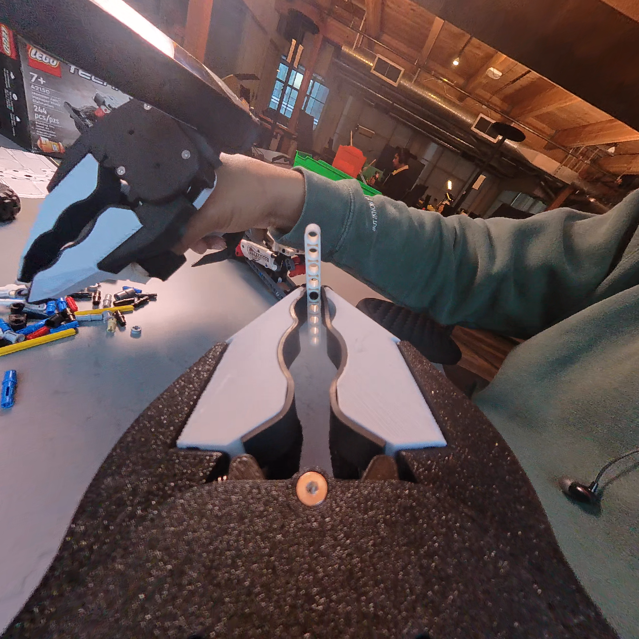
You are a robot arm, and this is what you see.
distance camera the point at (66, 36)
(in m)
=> 0.097 m
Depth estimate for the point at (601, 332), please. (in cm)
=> 24.7 cm
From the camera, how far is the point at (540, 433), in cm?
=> 24.1 cm
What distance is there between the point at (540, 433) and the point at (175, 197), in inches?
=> 13.6 in
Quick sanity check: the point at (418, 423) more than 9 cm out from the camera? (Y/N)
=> N
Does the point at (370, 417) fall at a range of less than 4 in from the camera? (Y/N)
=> Y
